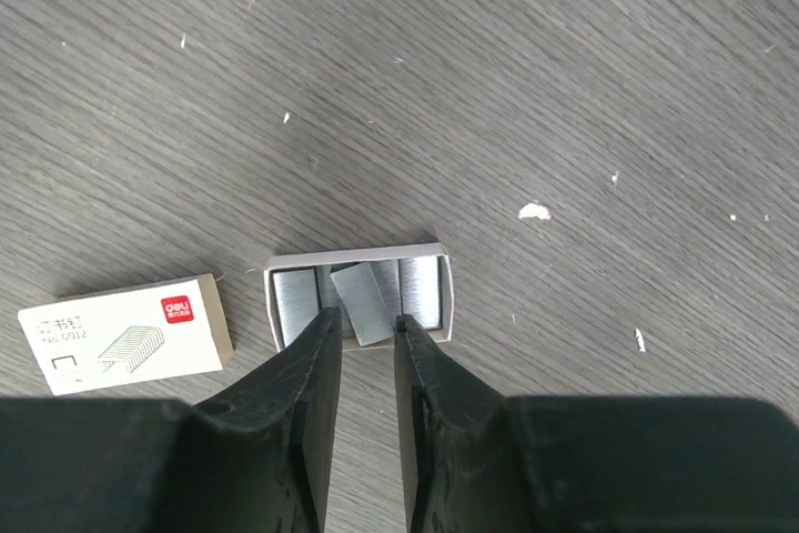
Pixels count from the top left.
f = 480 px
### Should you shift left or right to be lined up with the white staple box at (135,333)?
left

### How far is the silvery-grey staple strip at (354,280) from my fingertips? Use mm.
14

